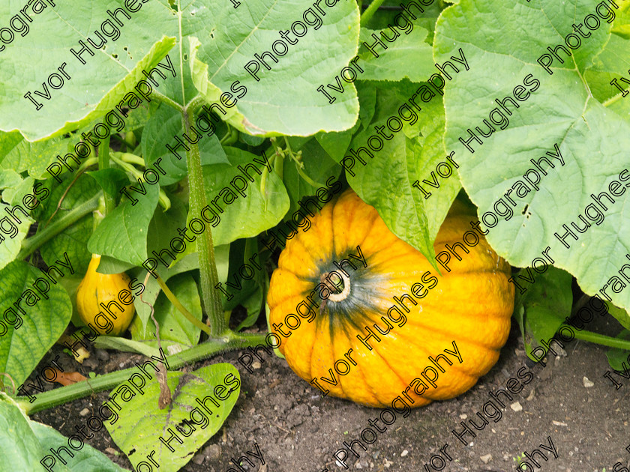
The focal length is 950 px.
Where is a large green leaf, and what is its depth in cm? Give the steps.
Location: (405, 168)
Opposite edges: (394, 85), (429, 259)
Size in pixels = sqrt((429 - 394)**2 + (259 - 85)**2) = 177 px
Real size ~ 18.2 cm
Depth = focal length * real size / size in pixels = 950 * 18.2 / 177 = 97.7 cm
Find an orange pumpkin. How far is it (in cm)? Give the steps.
Location: (371, 298)
Opposite edges: (270, 289), (508, 323)
Size in pixels = sqrt((508 - 270)**2 + (323 - 289)**2) = 240 px
Real size ~ 27.1 cm
Depth = focal length * real size / size in pixels = 950 * 27.1 / 240 = 107.3 cm
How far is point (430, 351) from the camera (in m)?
1.043
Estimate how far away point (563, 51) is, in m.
0.890
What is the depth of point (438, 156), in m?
0.942
